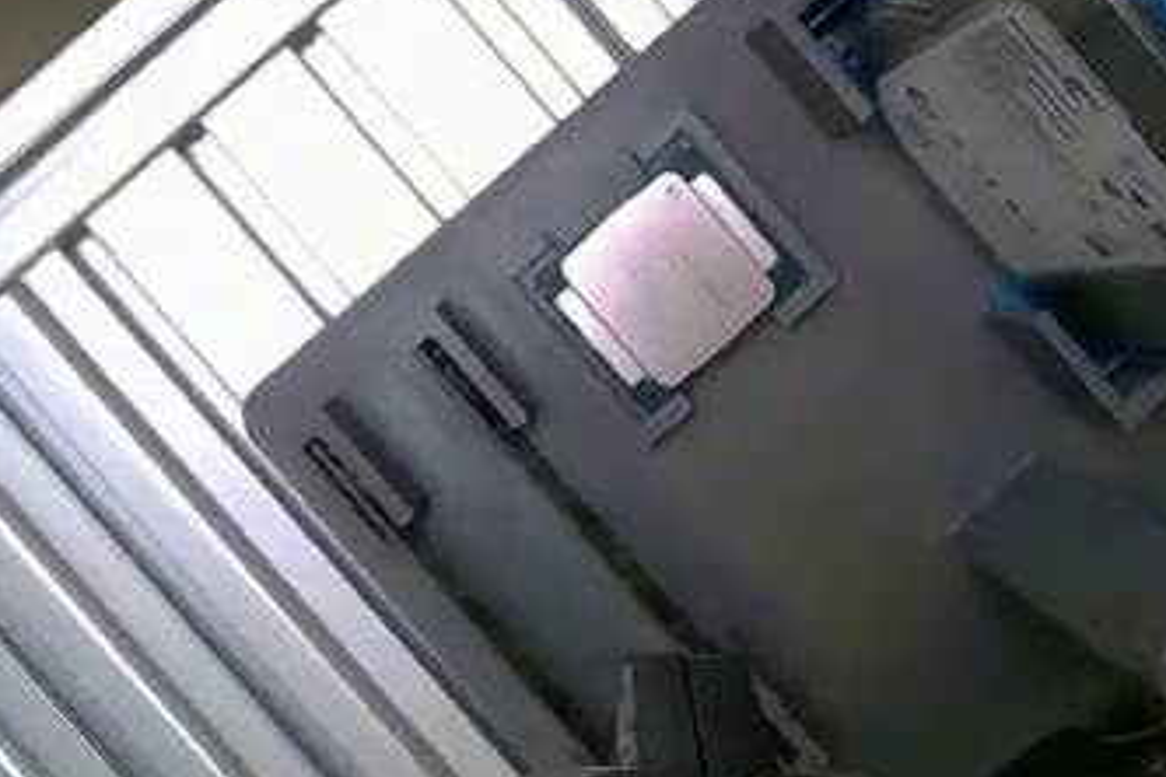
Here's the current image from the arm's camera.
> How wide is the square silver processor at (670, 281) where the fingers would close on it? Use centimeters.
About 4.9 cm
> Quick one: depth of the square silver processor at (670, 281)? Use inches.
About 13.2 in
